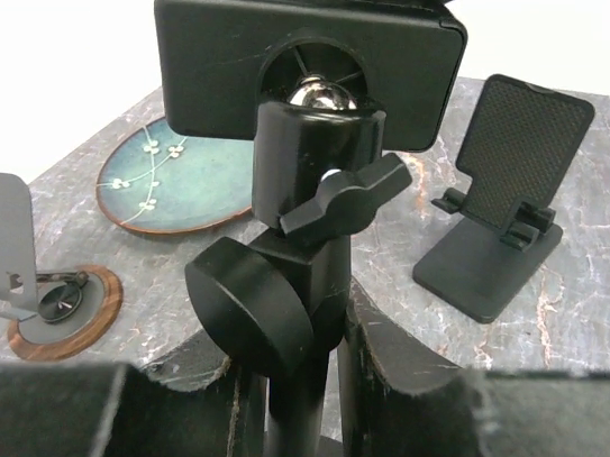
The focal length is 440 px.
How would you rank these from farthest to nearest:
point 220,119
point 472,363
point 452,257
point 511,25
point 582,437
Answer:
point 511,25 > point 452,257 > point 472,363 > point 220,119 > point 582,437

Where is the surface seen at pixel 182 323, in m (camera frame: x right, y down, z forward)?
(-0.096, 0.075, 0.348)

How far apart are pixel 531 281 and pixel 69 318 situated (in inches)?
14.29

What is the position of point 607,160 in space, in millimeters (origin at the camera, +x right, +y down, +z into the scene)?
(284, -64, 406)

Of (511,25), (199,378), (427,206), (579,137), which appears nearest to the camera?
(199,378)

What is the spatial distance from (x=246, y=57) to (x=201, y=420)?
0.268 feet

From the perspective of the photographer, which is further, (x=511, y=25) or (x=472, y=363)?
(x=511, y=25)

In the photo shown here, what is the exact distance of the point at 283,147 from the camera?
0.086 metres

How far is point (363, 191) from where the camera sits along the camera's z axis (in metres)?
0.082

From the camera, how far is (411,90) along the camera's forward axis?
10.9cm

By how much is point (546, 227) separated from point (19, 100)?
0.571m

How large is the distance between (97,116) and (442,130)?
1.492ft

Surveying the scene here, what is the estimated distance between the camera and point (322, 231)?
85 millimetres

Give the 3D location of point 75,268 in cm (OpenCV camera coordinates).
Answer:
(-20.7, 3.7, 39.9)

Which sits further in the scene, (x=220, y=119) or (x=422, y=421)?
(x=220, y=119)

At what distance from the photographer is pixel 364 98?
0.103 meters

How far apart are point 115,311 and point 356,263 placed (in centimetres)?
20.2

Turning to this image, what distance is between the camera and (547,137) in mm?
259

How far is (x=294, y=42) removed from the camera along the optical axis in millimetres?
98

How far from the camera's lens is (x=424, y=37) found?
0.332ft

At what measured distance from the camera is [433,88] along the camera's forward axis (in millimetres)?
109

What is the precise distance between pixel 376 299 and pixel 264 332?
0.885ft

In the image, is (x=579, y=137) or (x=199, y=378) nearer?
(x=199, y=378)
